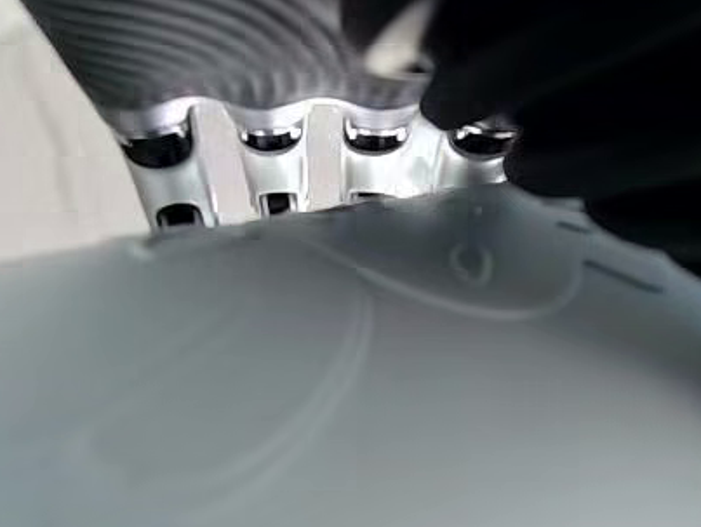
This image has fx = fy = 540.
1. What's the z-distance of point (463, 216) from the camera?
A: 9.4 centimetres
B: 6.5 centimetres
A
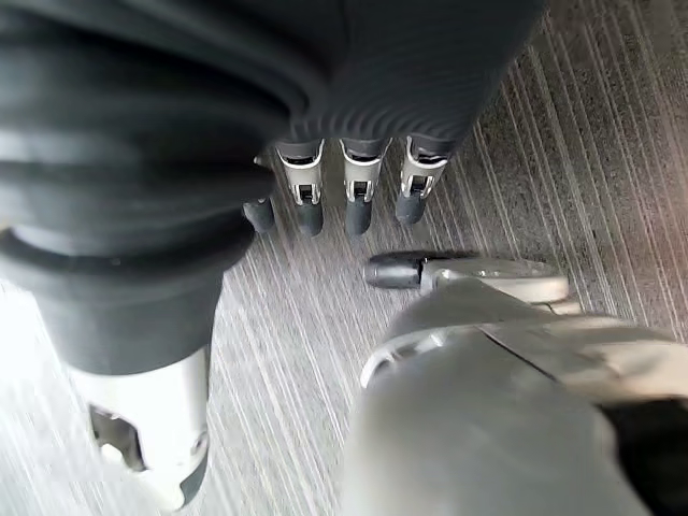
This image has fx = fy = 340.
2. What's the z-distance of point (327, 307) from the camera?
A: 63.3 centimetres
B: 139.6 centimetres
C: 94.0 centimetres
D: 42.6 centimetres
A
